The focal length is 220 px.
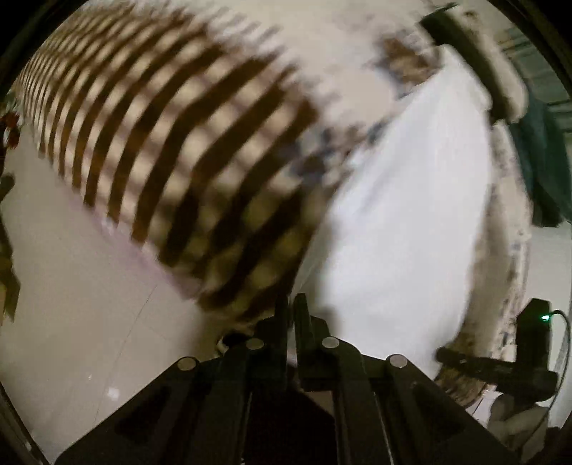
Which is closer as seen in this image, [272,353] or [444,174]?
[272,353]

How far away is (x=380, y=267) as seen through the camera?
176 millimetres

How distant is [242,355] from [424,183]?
0.712 ft

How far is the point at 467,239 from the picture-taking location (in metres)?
0.215

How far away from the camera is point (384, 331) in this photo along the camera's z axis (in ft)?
0.608

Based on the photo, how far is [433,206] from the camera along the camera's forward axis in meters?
0.192

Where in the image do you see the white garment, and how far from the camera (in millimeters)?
(411, 215), 183 millimeters

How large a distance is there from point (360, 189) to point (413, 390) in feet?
0.474

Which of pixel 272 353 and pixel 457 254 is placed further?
pixel 457 254

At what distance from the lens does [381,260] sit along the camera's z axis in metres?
0.176

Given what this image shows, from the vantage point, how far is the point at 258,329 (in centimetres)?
9.4

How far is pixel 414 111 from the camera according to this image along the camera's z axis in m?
0.179

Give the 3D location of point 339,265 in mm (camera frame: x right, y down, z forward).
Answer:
(39, 21, 165)

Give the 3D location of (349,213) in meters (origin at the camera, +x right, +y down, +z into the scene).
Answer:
(0.046, -0.019, 0.162)

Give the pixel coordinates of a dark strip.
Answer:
(484, 67)

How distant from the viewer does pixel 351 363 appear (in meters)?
0.066

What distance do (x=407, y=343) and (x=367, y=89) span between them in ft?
0.873

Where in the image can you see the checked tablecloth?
(200, 150)

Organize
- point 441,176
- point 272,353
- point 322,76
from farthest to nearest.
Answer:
point 441,176 > point 322,76 > point 272,353

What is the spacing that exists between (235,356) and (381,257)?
0.483 feet
